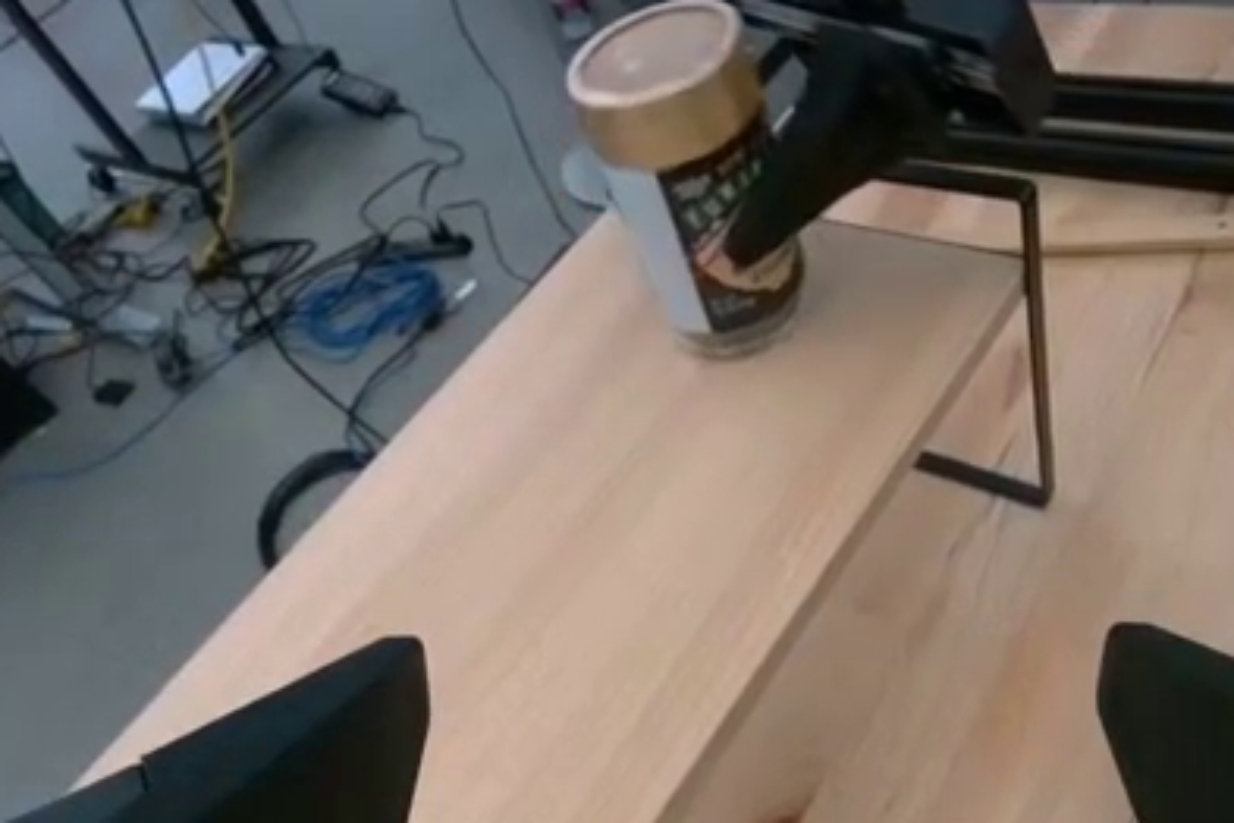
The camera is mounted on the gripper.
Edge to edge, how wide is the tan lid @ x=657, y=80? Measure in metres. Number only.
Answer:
0.053
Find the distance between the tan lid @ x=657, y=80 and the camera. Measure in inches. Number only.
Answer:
12.2
